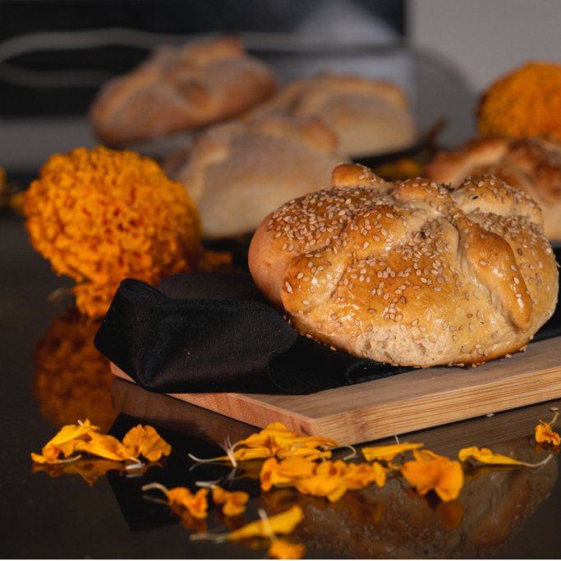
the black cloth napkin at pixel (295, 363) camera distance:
496 mm.
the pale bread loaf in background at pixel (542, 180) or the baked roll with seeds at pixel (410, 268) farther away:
The pale bread loaf in background.
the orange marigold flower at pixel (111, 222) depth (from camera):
608 mm.
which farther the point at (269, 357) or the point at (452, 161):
The point at (452, 161).
